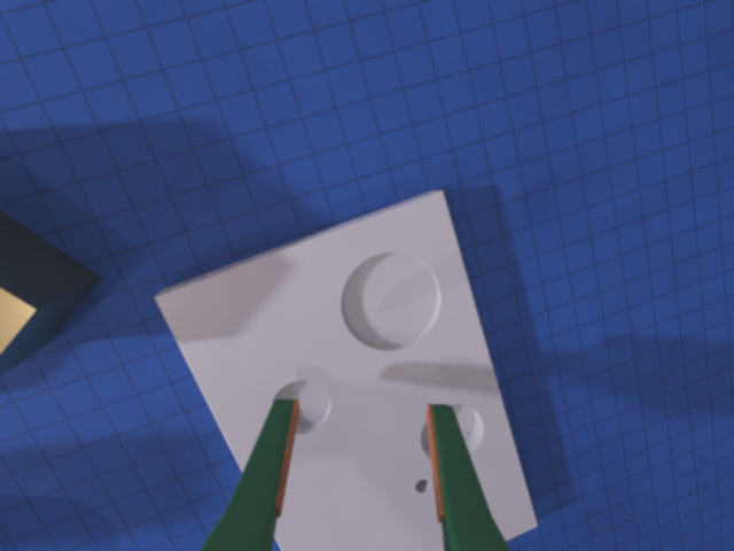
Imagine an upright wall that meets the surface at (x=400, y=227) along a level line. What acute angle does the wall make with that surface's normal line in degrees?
Roughly 0°.

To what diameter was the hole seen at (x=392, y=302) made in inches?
Roughly 1.4 in.

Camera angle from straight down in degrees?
Roughly 16°.

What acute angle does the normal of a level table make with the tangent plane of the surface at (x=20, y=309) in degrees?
Roughly 89°.

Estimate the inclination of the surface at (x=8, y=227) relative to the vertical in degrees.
Roughly 0°.

